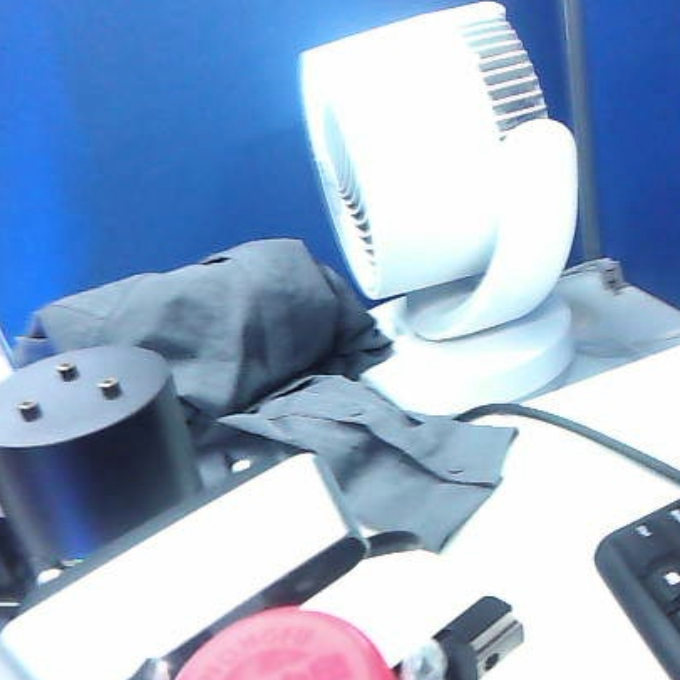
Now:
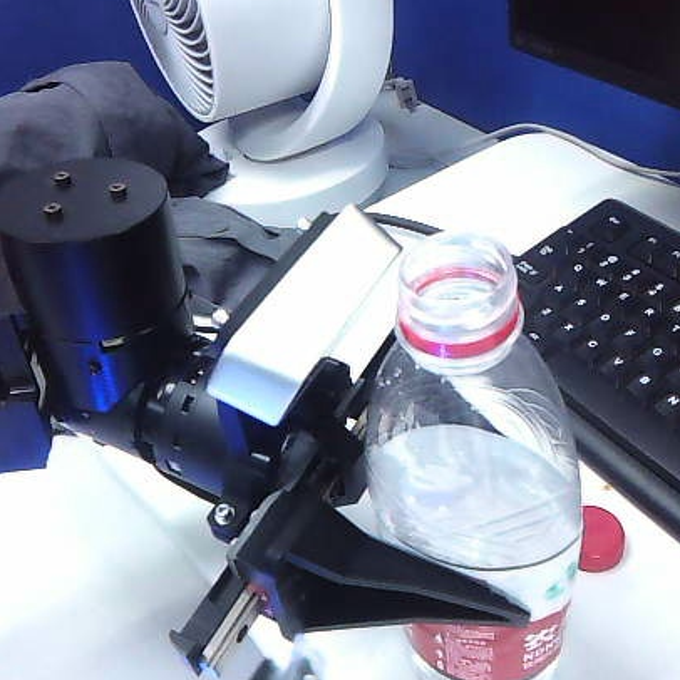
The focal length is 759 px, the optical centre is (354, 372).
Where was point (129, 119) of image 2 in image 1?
[289, 294]
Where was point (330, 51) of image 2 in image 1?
[497, 238]
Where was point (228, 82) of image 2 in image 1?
[388, 263]
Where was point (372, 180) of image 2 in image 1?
[551, 366]
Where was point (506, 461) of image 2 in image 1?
out of view
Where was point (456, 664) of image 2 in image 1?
out of view
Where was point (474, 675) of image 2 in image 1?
out of view
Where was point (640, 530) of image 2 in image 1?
out of view
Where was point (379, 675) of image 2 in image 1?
out of view
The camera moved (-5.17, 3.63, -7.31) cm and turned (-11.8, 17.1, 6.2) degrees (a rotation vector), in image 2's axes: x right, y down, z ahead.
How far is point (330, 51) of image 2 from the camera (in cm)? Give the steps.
Same point in image 1: (497, 238)
Lens distortion: small
With the camera's turn undone = (497, 238) rotated by (11.8, -17.1, -6.2) degrees = (245, 66)
Disparity in x = 245 − 330 = -85 px
Pixels from centre = 245 − 354 = -109 px
Depth = (focal length × move right − pixels from centre × move ahead) ÷ disparity = (759 × (-5.17) − (-109) × (-7.31)) ÷ (-85) = (-3924.03 − 796.79) ÷ (-85) = -4720.82 ÷ (-85) = 55.5 cm
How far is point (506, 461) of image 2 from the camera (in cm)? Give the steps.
Same point in image 1: out of view, so can't triangulate
Estimated depth ≈ 20.8 cm
